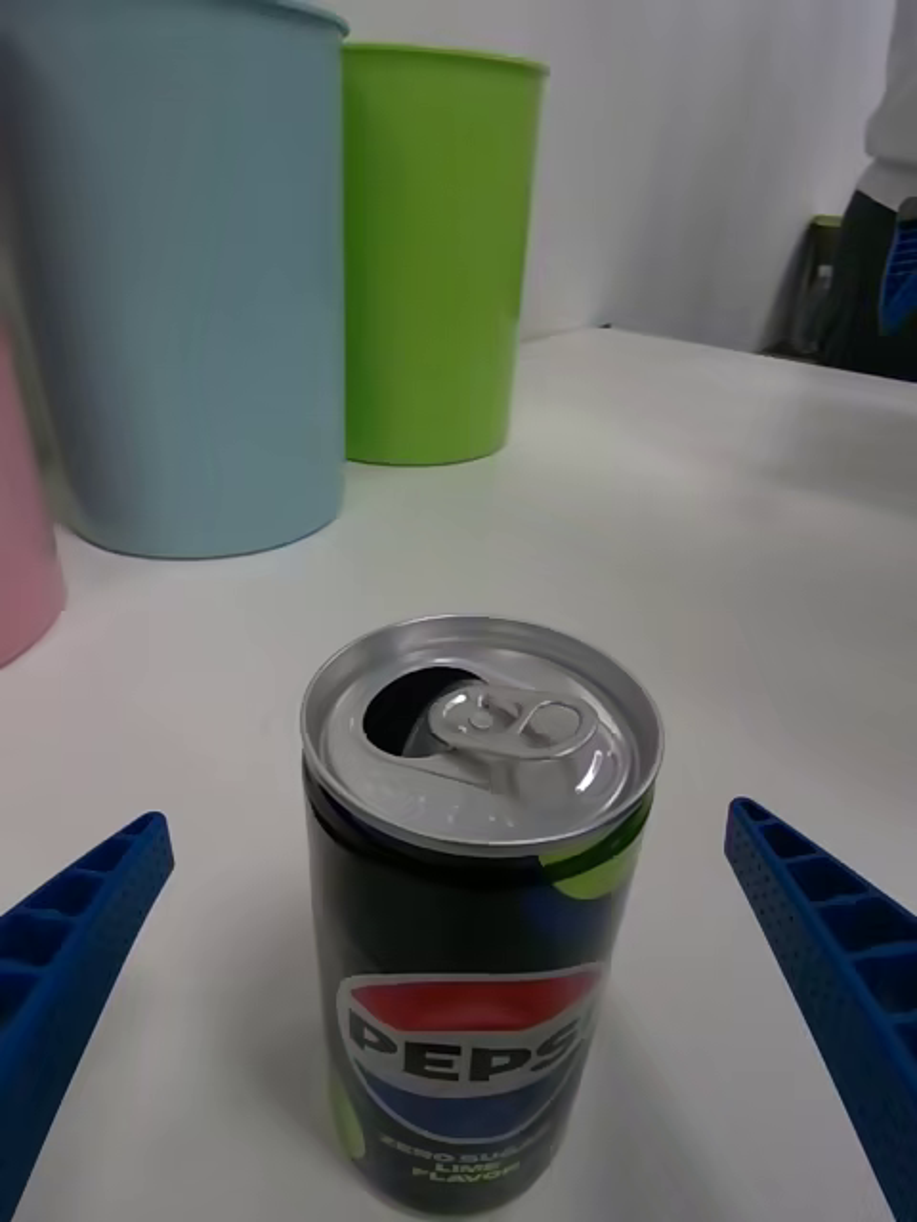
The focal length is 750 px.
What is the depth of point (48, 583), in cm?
30.6
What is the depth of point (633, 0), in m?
0.757
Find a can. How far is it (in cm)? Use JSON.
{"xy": [484, 898], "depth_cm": 9.3}
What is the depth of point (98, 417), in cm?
32.9
